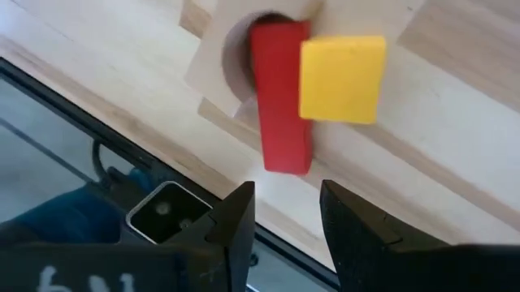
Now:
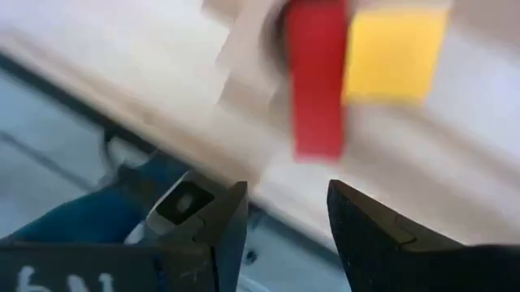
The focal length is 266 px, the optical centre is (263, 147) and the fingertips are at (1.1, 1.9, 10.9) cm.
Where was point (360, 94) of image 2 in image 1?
[314, 117]
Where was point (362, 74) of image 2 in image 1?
[315, 99]
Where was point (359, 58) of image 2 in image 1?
[309, 85]
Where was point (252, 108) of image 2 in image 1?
[225, 121]
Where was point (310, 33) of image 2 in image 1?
[271, 52]
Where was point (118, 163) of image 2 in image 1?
[105, 168]
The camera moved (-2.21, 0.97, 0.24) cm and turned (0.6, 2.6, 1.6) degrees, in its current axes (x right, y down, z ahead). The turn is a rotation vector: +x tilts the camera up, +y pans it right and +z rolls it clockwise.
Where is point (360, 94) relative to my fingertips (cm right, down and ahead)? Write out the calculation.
Same point in image 1: (314, 117)
Lens distortion: small
Corrected for the turn = (314, 117) rotated by (-0.6, -2.6, -1.6) degrees = (301, 119)
Parallax in x = 301 − 360 = -59 px
Pixels from centre = 301 − 263 = 38 px
Depth = (focal length × move right − pixels from centre × move ahead) / parallax = (266 × (-2.21) − 38 × 0.24) / (-59) = (-587.86 − 9.12) / (-59) = -596.98 / (-59) = 10.1 cm
Right of the camera = (x − centre x) × depth / focal length = (360 − 263) × 10.1 / 266 = 3.7 cm
Down from the camera = (y − centre y) × depth / focal length = (94 − 147) × 10.1 / 266 = -2.0 cm
Offset = (right, down, depth) − fingertips = (3.7, -2.0, 10.1) − (1.1, 1.9, 10.9) = (2.6, -3.9, -0.8) cm
Would the fingertips close on that exact spot? no
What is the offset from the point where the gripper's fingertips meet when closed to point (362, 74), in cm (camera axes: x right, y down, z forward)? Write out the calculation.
Same point in image 1: (315, 99)
Lens distortion: small
Corrected for the turn = (315, 99) rotated by (-0.6, -2.6, -1.6) degrees = (301, 101)
Parallax in x = 301 − 362 = -61 px
Pixels from centre = 301 − 263 = 38 px
Depth = (focal length × move right − pixels from centre × move ahead) / parallax = (266 × (-2.21) − 38 × 0.24) / (-61) = (-587.86 − 9.12) / (-61) = -596.98 / (-61) = 9.8 cm
Right of the camera = (x − centre x) × depth / focal length = (362 − 263) × 9.8 / 266 = 3.6 cm
Down from the camera = (y − centre y) × depth / focal length = (74 − 147) × 9.8 / 266 = -2.7 cm
Offset = (right, down, depth) − fingertips = (3.6, -2.7, 9.8) − (1.1, 1.9, 10.9) = (2.5, -4.6, -1.1) cm
Would the fingertips close on that exact spot? no
